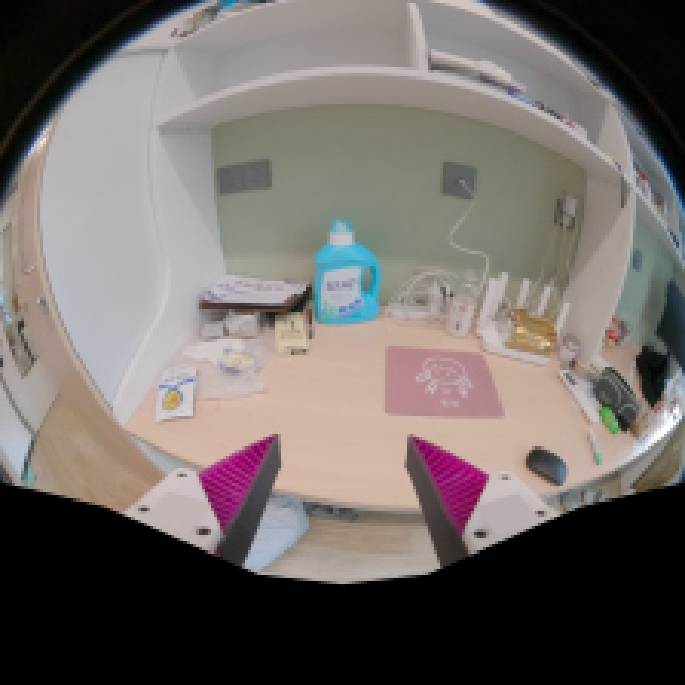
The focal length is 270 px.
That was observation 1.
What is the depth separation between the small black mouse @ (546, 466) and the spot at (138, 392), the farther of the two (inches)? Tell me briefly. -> Depth difference is 5.5 inches.
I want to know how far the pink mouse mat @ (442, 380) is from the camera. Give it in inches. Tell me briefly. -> The camera is 22.2 inches from the pink mouse mat @ (442, 380).
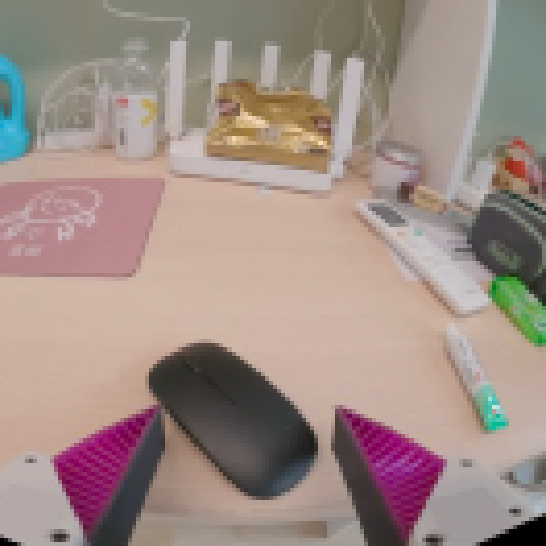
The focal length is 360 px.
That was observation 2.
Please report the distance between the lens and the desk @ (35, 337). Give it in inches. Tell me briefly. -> 8.9 inches, roughly.
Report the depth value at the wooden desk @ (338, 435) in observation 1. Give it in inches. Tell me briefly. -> That's 18.0 inches.
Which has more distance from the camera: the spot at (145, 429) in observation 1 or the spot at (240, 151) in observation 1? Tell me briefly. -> My answer is the spot at (240, 151) in observation 1.
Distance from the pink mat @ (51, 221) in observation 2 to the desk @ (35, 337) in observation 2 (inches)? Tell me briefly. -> roughly 7.0 inches
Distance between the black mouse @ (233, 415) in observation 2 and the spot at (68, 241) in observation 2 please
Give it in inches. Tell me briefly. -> About 10.1 inches.
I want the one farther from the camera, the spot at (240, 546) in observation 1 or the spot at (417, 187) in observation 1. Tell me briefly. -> The spot at (417, 187) in observation 1 is the more distant one.
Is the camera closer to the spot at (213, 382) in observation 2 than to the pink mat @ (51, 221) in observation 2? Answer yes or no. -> Yes
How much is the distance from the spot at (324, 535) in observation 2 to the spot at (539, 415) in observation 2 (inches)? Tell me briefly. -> My estimate is 32.1 inches.
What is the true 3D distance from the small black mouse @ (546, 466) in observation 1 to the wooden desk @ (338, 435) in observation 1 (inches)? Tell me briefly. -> They're about 16.1 inches apart.
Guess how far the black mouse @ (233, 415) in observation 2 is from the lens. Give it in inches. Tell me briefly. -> Maybe 7.2 inches.
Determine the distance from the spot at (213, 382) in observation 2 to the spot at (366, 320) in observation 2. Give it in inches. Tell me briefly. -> I get 5.7 inches.
